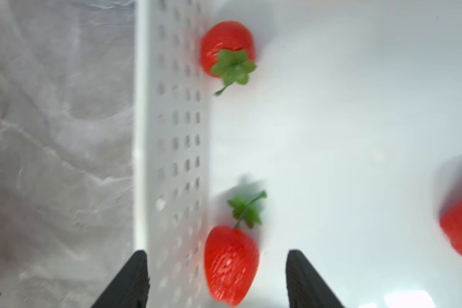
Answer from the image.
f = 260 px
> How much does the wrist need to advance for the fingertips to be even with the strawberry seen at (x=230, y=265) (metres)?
The strawberry seen at (x=230, y=265) is 0.045 metres ahead.
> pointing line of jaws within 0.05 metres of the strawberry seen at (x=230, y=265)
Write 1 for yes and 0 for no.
0
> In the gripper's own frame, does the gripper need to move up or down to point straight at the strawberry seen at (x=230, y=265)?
The gripper should go down.
